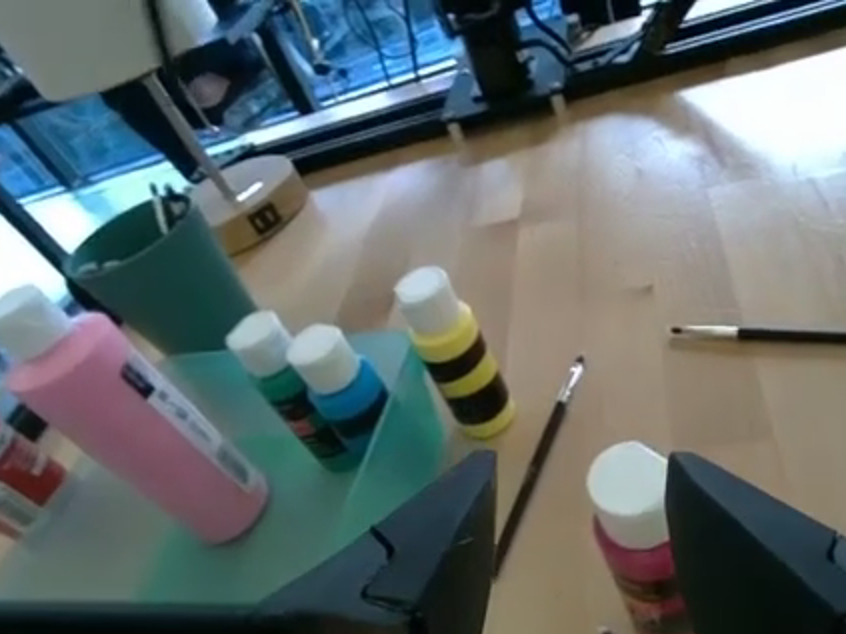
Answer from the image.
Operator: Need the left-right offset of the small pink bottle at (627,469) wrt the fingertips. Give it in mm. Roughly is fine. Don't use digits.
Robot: Twenty-three millimetres to the right
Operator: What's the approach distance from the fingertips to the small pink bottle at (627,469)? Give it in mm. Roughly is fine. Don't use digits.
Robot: Eighty millimetres
